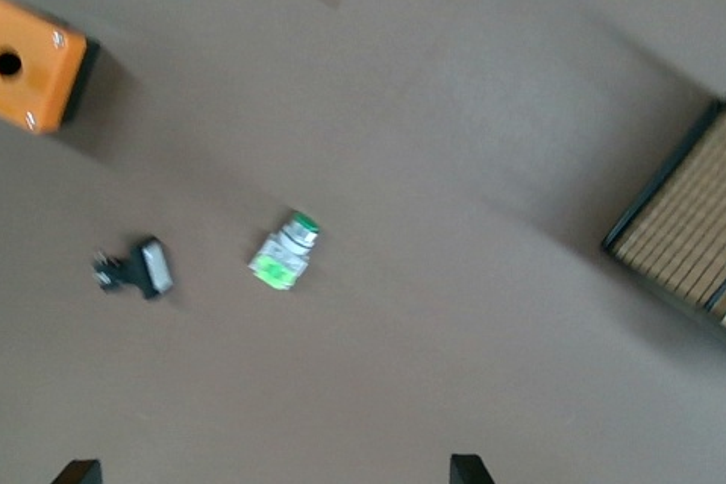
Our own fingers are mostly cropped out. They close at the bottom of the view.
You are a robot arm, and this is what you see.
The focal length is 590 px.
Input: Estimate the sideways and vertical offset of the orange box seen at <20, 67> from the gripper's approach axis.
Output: left 21.3cm, up 17.3cm
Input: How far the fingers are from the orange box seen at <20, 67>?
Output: 39.9cm
